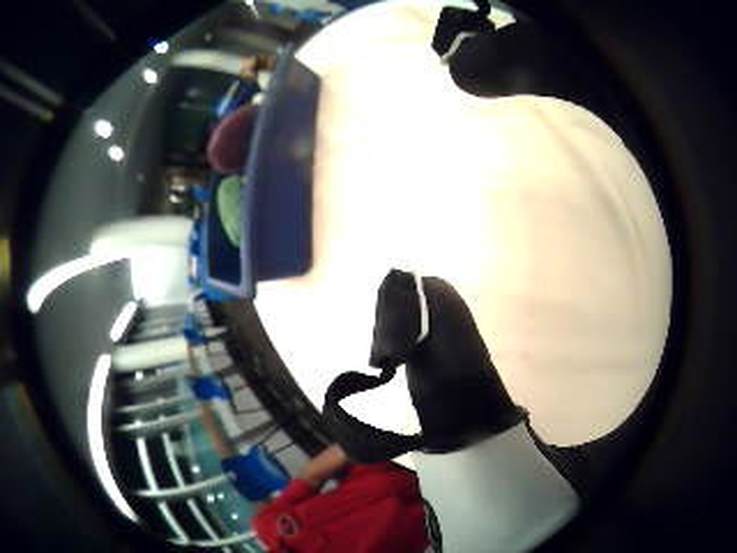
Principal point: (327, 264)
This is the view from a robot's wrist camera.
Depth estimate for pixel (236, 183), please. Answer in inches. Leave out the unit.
10.7
